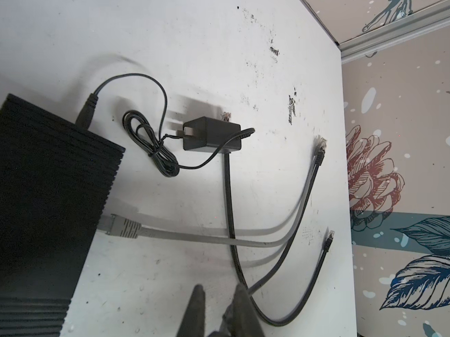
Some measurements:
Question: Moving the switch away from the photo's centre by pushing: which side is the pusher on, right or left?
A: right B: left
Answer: A: right

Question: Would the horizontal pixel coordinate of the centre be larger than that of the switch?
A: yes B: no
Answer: A: yes

